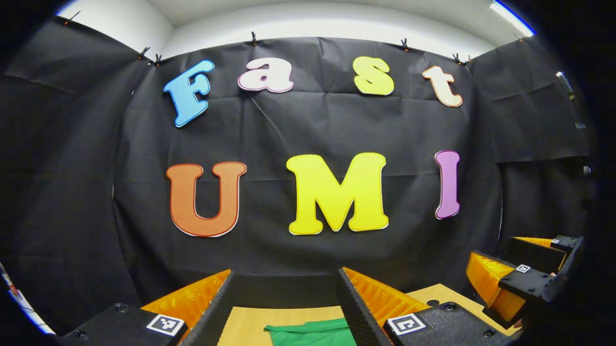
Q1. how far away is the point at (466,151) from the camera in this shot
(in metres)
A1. Looks like 0.715 m.

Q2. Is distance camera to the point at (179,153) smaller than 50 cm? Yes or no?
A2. no

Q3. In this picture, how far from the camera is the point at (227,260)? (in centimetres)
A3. Its depth is about 61.4 cm.

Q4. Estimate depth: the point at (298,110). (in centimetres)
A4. Approximately 69.8 cm.

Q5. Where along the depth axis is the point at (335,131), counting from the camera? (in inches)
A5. It's roughly 27.6 in from the lens.

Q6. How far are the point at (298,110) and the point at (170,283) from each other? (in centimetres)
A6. About 89.4 cm apart.

